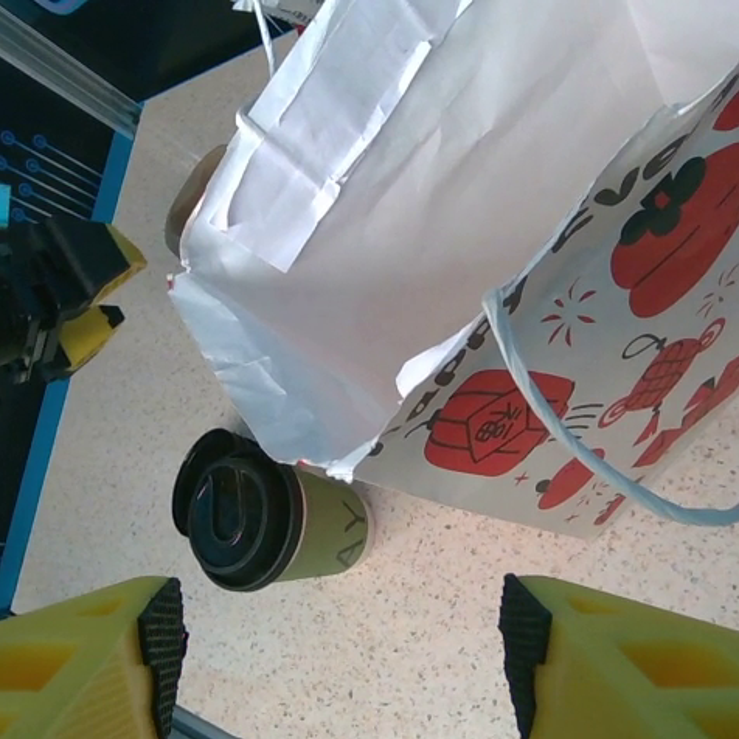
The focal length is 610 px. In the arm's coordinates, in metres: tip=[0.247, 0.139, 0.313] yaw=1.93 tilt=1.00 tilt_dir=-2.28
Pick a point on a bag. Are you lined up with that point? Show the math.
Bag: at (407, 174)
Where the gripper would land if lowered vertically: (683, 609)
Offset right in the image ≈ -0.045 m
Offset up in the image ≈ 0.180 m
Image right, in the arm's axes = (cos(yaw), sin(yaw)) = (cos(1.93), sin(1.93)) = (-0.352, 0.936)
Image up, in the arm's axes = (-sin(yaw), cos(yaw)) = (-0.936, -0.352)
Move = offset right × image right + offset up × image up = -0.045 × (-0.352, 0.936) + 0.180 × (-0.936, -0.352) = (-0.153, -0.105) m
Goal = tip + move = (0.247, 0.139) + (-0.153, -0.105) = (0.094, 0.034) m
Distance to move = √((-0.153)² + (-0.105)²) = 0.186 m
Lined up (within 0.02 m)? 0.186 ≥ 0.02, so no
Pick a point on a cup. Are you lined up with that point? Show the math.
Cup: at (261, 520)
Where the gripper would land if lowered vertically: (683, 609)
Offset right in the image ≈ -0.192 m
Offset up in the image ≈ 0.051 m
Image right, in the arm's axes = (cos(yaw), sin(yaw)) = (cos(1.93), sin(1.93)) = (-0.352, 0.936)
Image up, in the arm's axes = (-sin(yaw), cos(yaw)) = (-0.936, -0.352)
Move = offset right × image right + offset up × image up = -0.192 × (-0.352, 0.936) + 0.051 × (-0.936, -0.352) = (0.020, -0.198) m
Goal = tip + move = (0.247, 0.139) + (0.020, -0.198) = (0.267, -0.059) m
Distance to move = √(0.020² + (-0.198)²) = 0.199 m
Lined up (within 0.02 m)? 0.199 ≥ 0.02, so no
